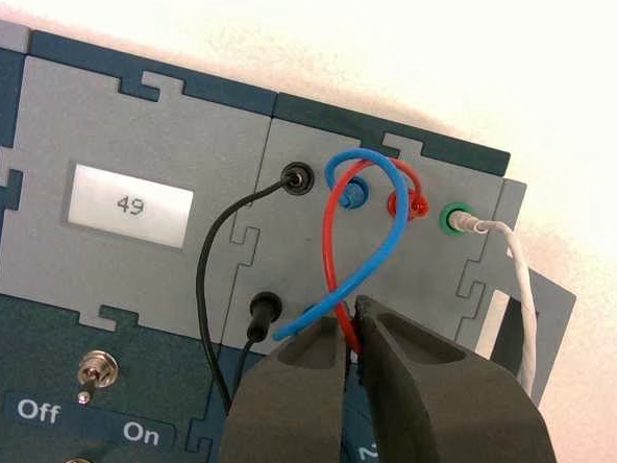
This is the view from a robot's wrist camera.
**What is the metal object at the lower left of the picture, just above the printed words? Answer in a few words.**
A toggle switch

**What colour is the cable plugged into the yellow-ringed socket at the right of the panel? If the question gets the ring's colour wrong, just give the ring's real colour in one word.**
Green

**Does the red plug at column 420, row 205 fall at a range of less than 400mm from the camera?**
Yes.

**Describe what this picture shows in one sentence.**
A dark gripper is in front of a grey and dark teal panel that has a small display, a toggle switch and black, blue, red and white cables plugged into it.

